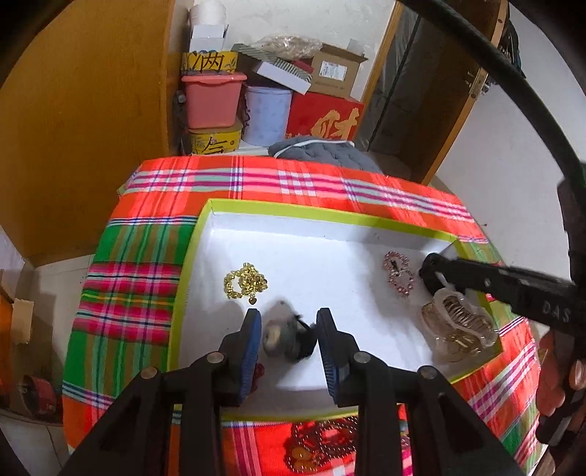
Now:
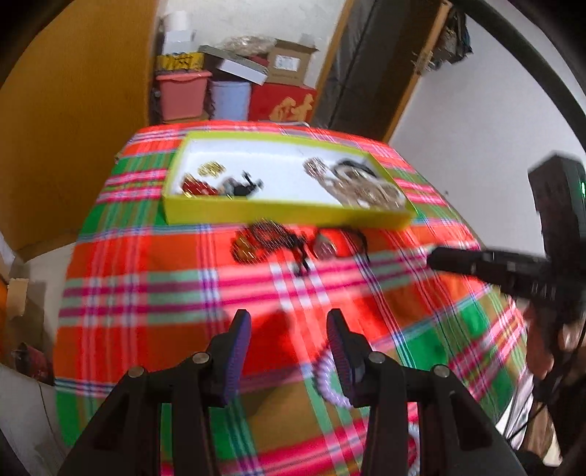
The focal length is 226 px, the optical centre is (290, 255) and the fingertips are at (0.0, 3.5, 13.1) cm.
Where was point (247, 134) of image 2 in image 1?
[300, 209]
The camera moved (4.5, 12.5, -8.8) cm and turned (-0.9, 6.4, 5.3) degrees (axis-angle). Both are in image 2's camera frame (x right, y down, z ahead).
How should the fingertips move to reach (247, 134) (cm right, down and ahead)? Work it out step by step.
Same point in image 1: (300, 209)
Lens distortion: too large to triangulate
Depth by eye ≈ 27.4 cm
Right of the camera ≈ -6.0 cm
Down from the camera ≈ -16.6 cm
Offset = (right, down, depth) − fingertips = (-6.0, -16.6, 27.4) − (0.0, 3.5, 13.1) = (-6.0, -20.1, 14.3) cm
If I closed now, would that point be between the fingertips? no
